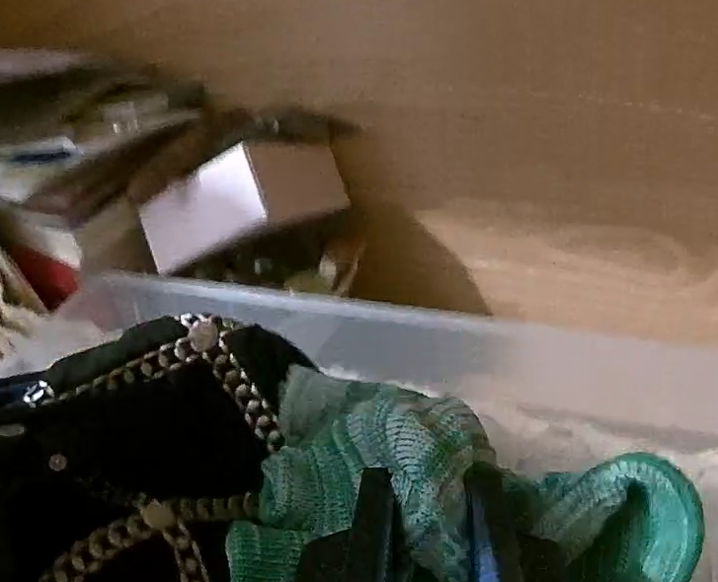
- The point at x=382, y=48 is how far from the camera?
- It's roughly 260 mm from the lens.
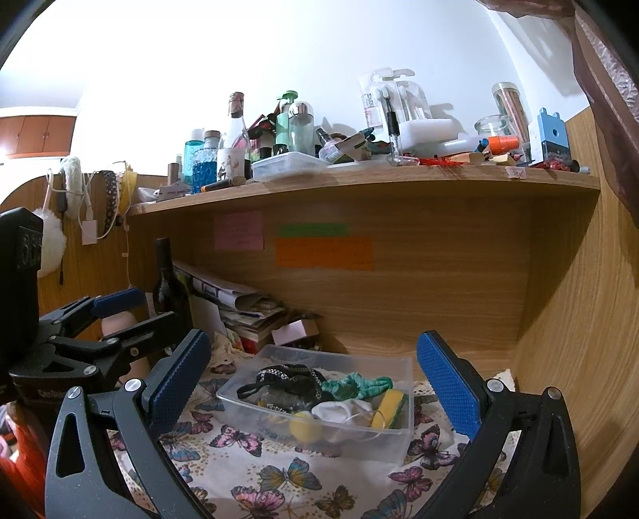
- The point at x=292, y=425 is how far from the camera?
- It's roughly 256 mm from the lens.
